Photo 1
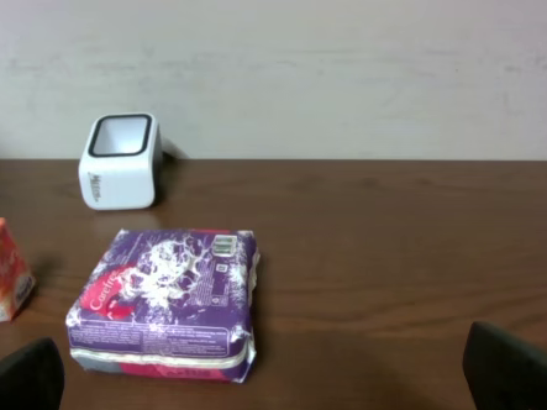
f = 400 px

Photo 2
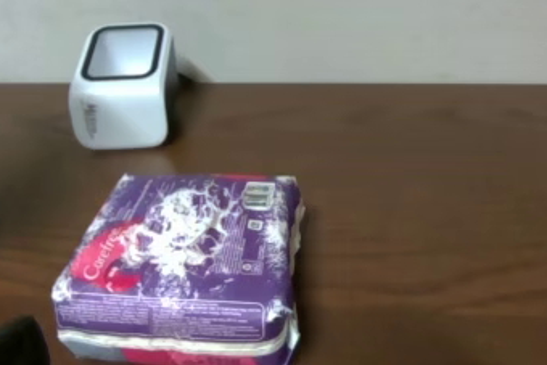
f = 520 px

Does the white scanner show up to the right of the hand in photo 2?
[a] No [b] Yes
[a]
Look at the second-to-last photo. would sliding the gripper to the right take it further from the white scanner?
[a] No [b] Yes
[b]
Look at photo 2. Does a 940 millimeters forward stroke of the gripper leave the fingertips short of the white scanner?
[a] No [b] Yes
[a]
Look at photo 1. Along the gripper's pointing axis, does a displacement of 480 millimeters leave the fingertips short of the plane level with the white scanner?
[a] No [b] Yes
[a]
